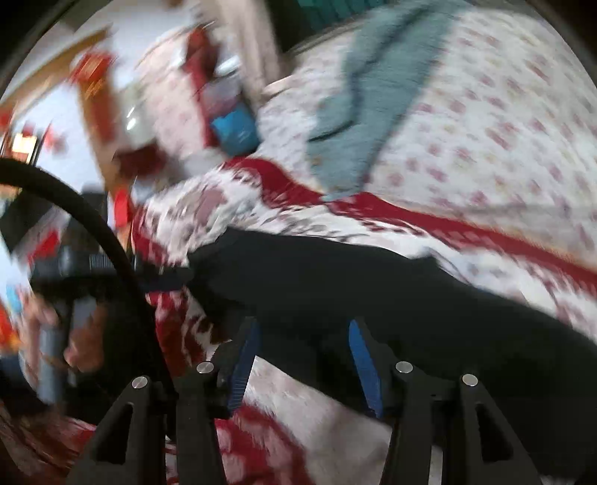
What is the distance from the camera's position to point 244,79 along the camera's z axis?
825mm

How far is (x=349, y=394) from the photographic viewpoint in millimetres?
139

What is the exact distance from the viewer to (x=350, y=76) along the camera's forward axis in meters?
0.43

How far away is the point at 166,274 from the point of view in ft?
0.65

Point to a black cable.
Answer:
(93, 224)

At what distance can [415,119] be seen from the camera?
1.240 ft

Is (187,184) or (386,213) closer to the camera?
(386,213)

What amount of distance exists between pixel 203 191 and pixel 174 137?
115.7 cm

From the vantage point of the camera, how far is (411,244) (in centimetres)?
28.5

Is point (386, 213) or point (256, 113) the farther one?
point (256, 113)

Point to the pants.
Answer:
(373, 291)

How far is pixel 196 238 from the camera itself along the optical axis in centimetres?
54.8

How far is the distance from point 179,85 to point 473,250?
1783mm

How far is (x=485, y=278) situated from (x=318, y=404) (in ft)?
0.68

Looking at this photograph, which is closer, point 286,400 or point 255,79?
point 286,400

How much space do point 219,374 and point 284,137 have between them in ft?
2.73

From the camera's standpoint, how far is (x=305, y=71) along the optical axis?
22.96 inches

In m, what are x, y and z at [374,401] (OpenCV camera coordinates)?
(0.027, 0.050, 0.070)

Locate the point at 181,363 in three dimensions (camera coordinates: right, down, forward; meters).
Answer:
(-0.132, 0.109, 0.216)
